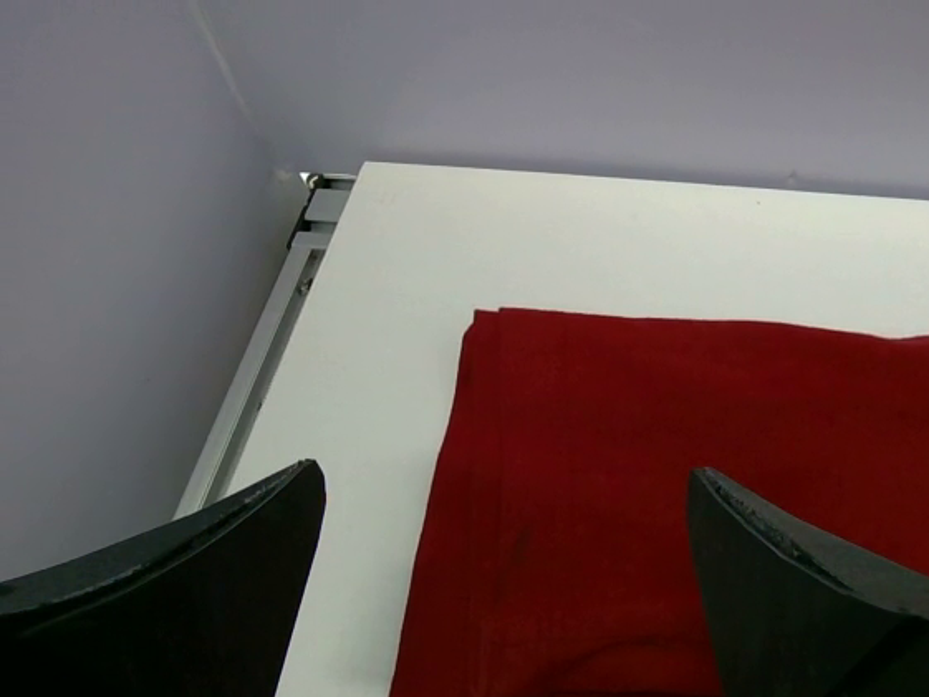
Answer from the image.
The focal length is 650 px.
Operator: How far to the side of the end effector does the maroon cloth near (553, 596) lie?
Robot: 1.4 cm to the right
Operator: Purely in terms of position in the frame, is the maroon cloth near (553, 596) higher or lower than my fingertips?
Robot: lower
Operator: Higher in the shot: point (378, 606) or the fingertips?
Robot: the fingertips
